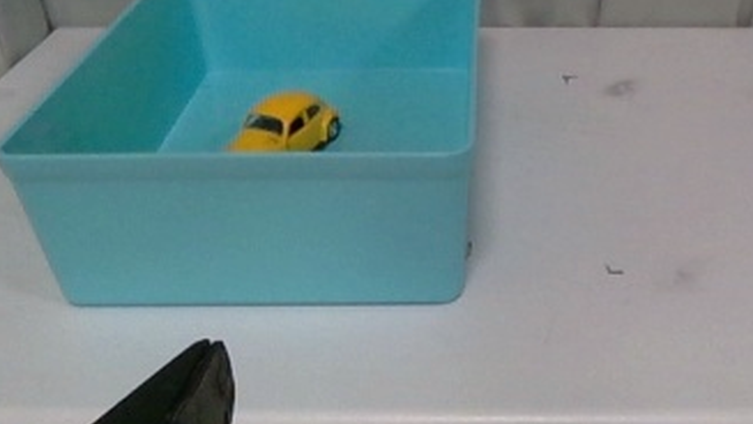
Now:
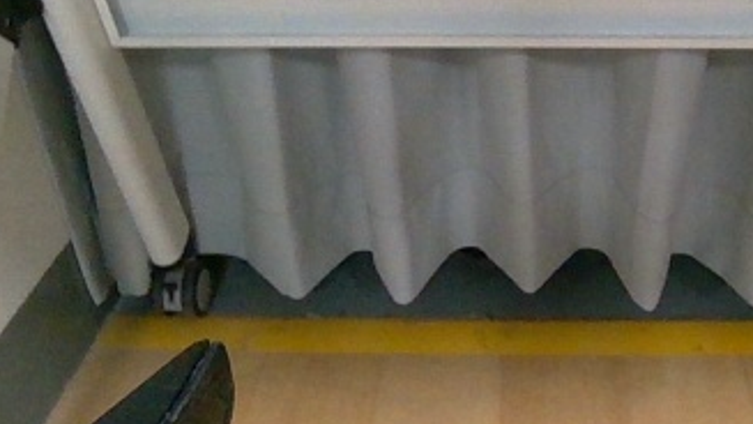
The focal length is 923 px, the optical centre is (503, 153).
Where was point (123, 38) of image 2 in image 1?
hidden
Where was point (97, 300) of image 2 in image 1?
hidden
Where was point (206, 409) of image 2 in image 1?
on the gripper
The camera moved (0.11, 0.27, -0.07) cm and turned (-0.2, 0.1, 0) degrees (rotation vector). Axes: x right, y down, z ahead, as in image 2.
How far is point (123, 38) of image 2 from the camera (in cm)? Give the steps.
Match in image 1: hidden, so can't triangulate
Depth by eye: about 74.2 cm
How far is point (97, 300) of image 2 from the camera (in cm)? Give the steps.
Match in image 1: hidden, so can't triangulate
Depth by eye: about 92.9 cm
